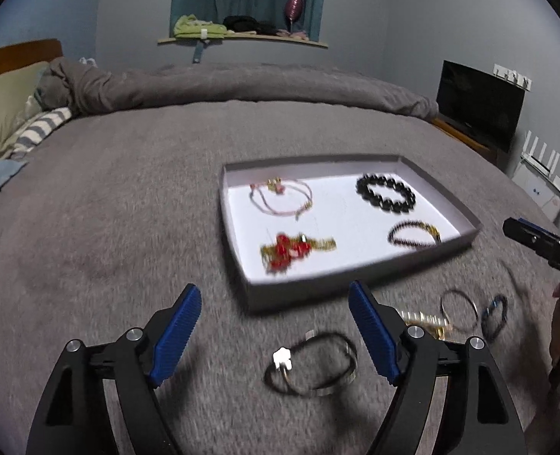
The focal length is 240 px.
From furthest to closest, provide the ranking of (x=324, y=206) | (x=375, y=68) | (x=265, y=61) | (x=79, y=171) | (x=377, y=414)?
(x=375, y=68) → (x=265, y=61) → (x=79, y=171) → (x=324, y=206) → (x=377, y=414)

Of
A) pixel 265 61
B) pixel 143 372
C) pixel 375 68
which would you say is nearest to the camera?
pixel 143 372

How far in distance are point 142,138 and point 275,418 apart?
53.1cm

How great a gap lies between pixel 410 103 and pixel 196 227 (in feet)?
3.421

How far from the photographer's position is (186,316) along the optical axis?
92 mm

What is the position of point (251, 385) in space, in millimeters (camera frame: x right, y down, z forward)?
(-17, 98, 121)

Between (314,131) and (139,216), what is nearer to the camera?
(139,216)

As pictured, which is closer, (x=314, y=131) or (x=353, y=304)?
(x=353, y=304)

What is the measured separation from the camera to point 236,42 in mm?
1633

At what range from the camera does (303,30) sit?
5.963 feet

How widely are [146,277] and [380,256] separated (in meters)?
0.219

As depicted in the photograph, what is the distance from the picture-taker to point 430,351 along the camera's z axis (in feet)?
0.195

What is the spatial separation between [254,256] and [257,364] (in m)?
0.098

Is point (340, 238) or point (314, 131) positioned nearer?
point (340, 238)

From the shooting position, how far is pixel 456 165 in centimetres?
46.8

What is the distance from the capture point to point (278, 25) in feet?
6.461

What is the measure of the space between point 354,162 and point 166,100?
652 millimetres

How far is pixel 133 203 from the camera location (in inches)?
10.02

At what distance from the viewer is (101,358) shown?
0.185 feet

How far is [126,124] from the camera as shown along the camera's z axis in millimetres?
508

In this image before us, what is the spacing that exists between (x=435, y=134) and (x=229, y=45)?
6.270 ft

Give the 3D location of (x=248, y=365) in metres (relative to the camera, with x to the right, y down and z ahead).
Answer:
(-0.020, 0.089, 0.133)

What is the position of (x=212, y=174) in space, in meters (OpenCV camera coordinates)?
(-0.096, -0.076, 0.319)
